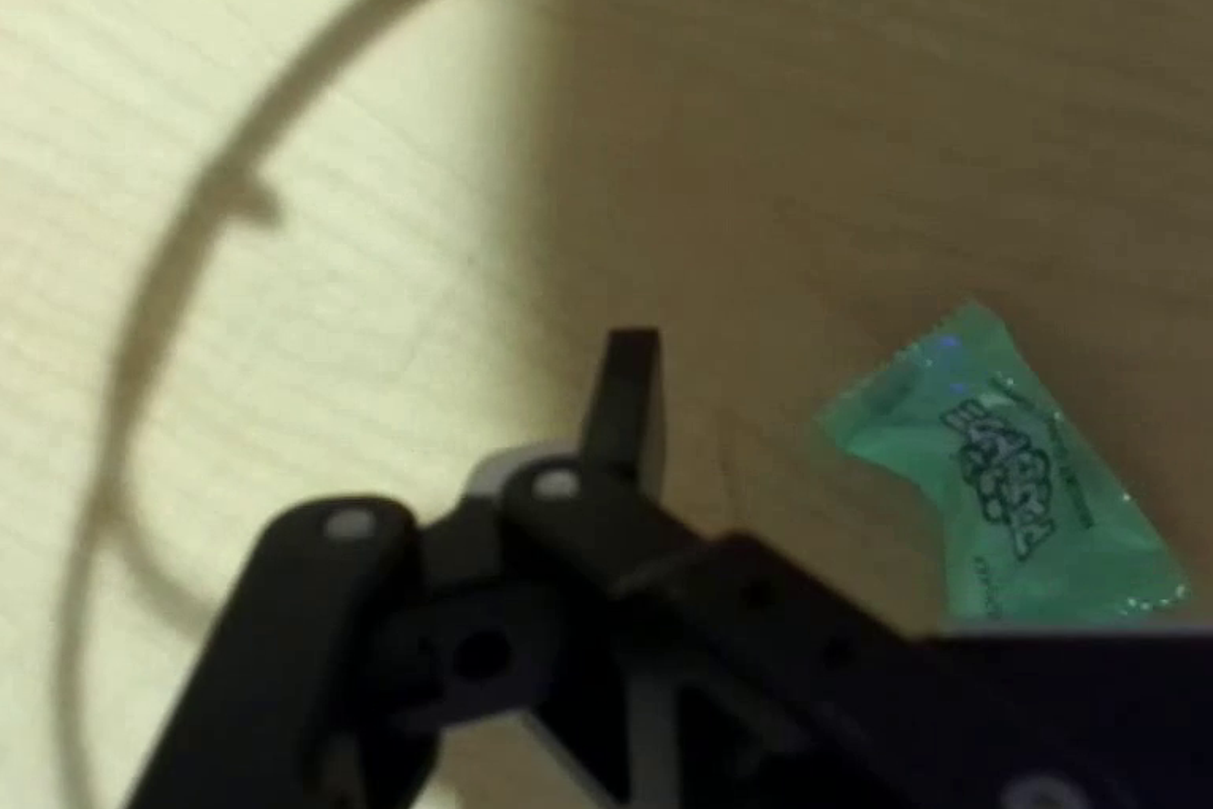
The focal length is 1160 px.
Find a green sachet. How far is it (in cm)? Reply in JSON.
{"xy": [1028, 478], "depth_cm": 18.2}
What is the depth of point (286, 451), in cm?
22.0
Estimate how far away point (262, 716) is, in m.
0.084
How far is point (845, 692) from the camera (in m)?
0.081
